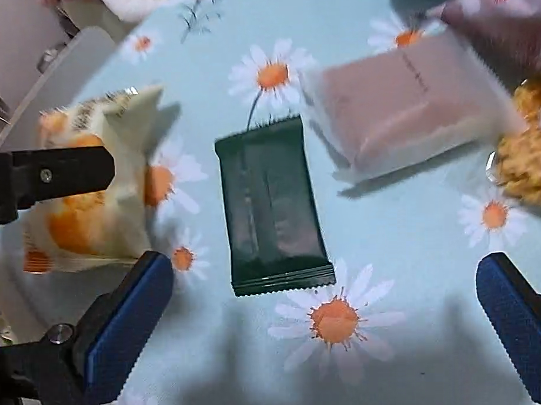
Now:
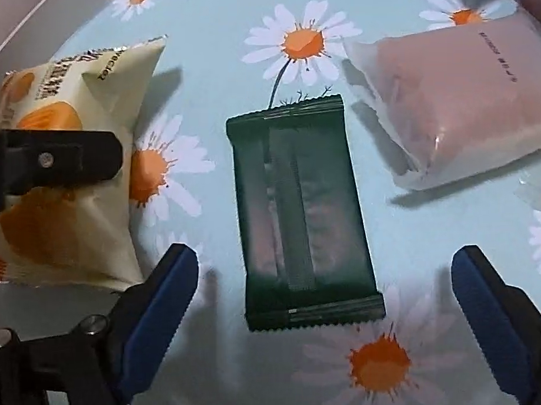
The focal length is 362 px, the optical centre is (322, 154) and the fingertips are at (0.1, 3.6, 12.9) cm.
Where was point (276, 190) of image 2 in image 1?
[250, 190]
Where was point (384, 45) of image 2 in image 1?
[328, 73]
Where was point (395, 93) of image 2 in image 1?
[335, 111]
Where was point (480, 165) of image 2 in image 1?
[405, 161]
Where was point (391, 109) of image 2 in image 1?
[333, 123]
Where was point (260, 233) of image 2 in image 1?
[240, 222]
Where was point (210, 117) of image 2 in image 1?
[203, 139]
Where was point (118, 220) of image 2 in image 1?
[138, 220]
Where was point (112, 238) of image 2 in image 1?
[136, 232]
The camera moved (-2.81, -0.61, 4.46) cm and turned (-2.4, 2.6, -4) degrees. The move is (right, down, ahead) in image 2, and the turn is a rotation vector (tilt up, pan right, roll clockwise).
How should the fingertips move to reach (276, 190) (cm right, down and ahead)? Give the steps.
In image 1: (250, 190)
Lens distortion: small
Without the rotation = (250, 190) rotated by (2.4, -2.6, 4) degrees = (231, 169)
Shift in x = 231 - 276 = -45 px
Pixels from centre = 231 - 322 = -91 px
Depth = (focal length * move right - pixels from centre * move ahead) / shift = (362 * (-2.81) - (-91) * 4.46) / (-45) = (-1017.22 - (-405.86)) / (-45) = -611.36 / (-45) = 13.6 cm
Right of the camera = (x - centre x) * depth / focal length = (276 - 322) * 13.6 / 362 = -1.7 cm
Down from the camera = (y - centre y) * depth / focal length = (190 - 154) * 13.6 / 362 = 1.4 cm
Offset = (right, down, depth) - fingertips = (-1.7, 1.4, 13.6) - (0.1, 3.6, 12.9) = (-1.8, -2.2, 0.7) cm
Would the fingertips close on that exact spot? no
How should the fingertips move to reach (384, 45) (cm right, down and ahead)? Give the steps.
In image 1: (328, 73)
Lens distortion: small
Without the rotation = (328, 73) rotated by (2.4, -2.6, 4) degrees = (318, 57)
Shift in x = 318 - 384 = -66 px
Pixels from centre = 318 - 322 = -4 px
Depth = (focal length * move right - pixels from centre * move ahead) / shift = (362 * (-2.81) - (-4) * 4.46) / (-66) = (-1017.22 - (-17.84)) / (-66) = -999.38 / (-66) = 15.1 cm
Right of the camera ~ 2.7 cm
Down from the camera ~ -4.8 cm
Offset = (right, down, depth) - fingertips = (2.7, -4.8, 15.1) - (0.1, 3.6, 12.9) = (2.6, -8.4, 2.2) cm
Would the fingertips close on that exact spot? no
